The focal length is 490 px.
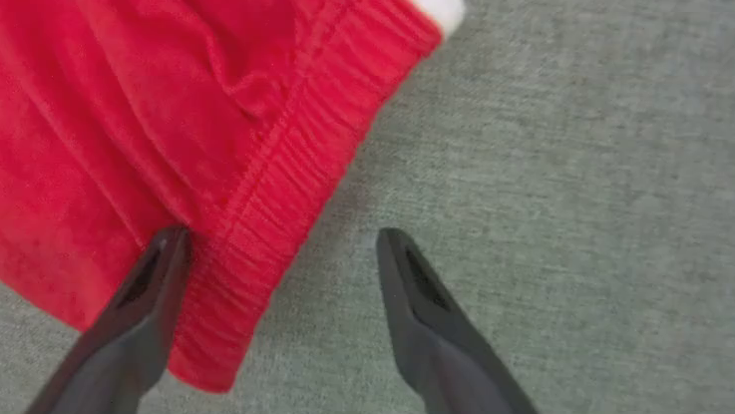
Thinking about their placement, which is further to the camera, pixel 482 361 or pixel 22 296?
pixel 22 296

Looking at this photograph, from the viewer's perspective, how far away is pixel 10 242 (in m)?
0.106

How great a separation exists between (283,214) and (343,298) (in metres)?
0.032

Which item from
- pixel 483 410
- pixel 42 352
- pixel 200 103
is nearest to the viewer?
pixel 483 410

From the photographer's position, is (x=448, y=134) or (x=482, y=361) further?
(x=448, y=134)

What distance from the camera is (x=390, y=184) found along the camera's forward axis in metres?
0.118

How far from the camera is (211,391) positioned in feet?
0.387

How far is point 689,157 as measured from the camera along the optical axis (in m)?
0.123

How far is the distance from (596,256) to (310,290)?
2.65 inches

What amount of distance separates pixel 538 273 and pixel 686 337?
4.0 cm

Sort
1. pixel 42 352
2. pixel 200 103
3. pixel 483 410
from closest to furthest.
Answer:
pixel 483 410 → pixel 200 103 → pixel 42 352

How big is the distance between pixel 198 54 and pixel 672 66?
0.104m

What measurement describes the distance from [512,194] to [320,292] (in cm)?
5.1

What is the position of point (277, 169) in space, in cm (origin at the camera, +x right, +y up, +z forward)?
(-1.8, 0.8, 9.9)

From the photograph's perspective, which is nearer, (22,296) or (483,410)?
(483,410)

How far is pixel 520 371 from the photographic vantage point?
0.427 ft

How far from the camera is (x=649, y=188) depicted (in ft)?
0.404

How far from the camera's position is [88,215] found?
0.106 meters

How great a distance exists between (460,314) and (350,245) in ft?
0.127

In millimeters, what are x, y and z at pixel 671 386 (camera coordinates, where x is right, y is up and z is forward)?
(73, -43, 134)

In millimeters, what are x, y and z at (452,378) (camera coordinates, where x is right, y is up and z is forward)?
(12, -25, 76)

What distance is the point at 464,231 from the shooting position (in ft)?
0.399

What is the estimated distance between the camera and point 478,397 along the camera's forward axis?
0.073m
